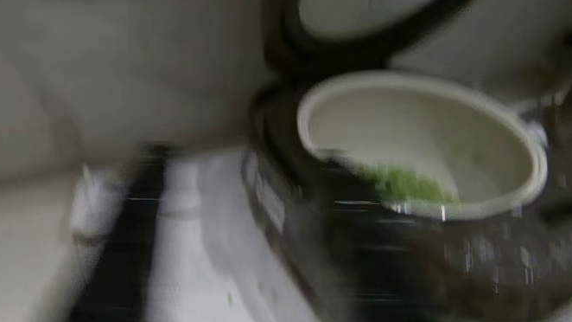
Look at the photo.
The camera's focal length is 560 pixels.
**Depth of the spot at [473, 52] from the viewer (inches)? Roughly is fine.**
About 37 inches.

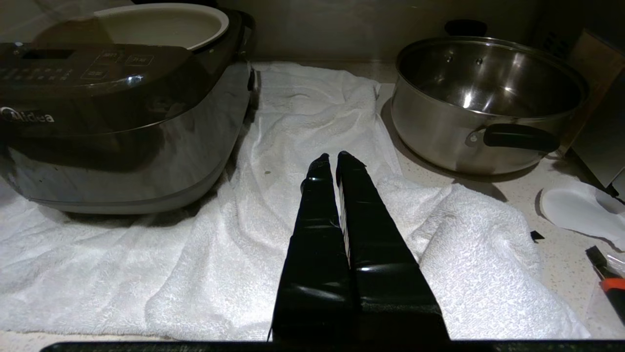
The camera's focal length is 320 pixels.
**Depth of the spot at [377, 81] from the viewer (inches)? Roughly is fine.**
About 24 inches.

